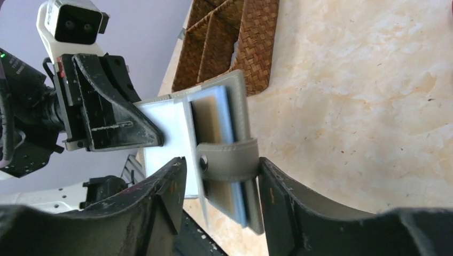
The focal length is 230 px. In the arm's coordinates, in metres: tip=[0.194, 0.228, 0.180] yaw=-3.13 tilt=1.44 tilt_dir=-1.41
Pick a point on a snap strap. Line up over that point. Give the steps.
Snap strap: pixel (227, 160)
Going straight down, the gripper lands at: (220, 161)
Offset right in the picture ≈ 0.019 m
Offset up in the picture ≈ -0.008 m
Picture right, in the arm's axes = (cos(yaw), sin(yaw)) = (cos(-3.13), sin(-3.13)) = (-1.000, -0.012)
Picture up, in the arm's axes = (-sin(yaw), cos(yaw)) = (0.012, -1.000)
Move = offset right × picture right + offset up × picture up = 0.019 × (-1.000, -0.012) + (-0.008) × (0.012, -1.000) = (-0.019, 0.008) m
Target = tip + move = (0.194, 0.228) + (-0.019, 0.008) = (0.175, 0.236) m
Distance to move = √((-0.019)² + 0.008²) = 0.021 m
Lined up before the move (within 0.02 m)? 0.021 ≥ 0.02, so no
